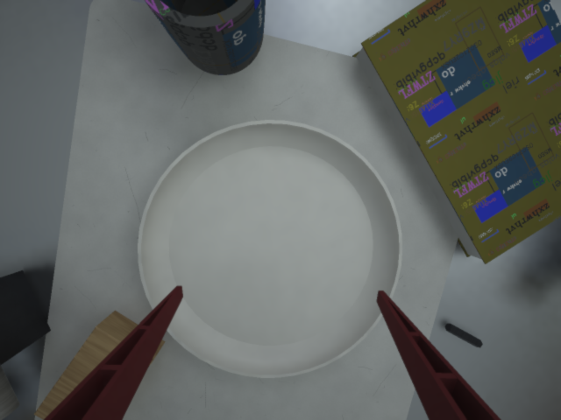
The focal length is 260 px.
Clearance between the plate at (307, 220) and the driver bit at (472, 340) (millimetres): 68 mm
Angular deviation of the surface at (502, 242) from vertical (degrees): 90°
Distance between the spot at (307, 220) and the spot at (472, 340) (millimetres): 169 mm
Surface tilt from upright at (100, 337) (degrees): 89°
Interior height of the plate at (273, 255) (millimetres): 15 mm
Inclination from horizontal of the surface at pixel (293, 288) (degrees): 0°
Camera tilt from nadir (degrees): 7°
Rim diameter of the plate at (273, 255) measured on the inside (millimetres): 178 mm
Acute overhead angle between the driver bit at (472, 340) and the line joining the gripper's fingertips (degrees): 28°
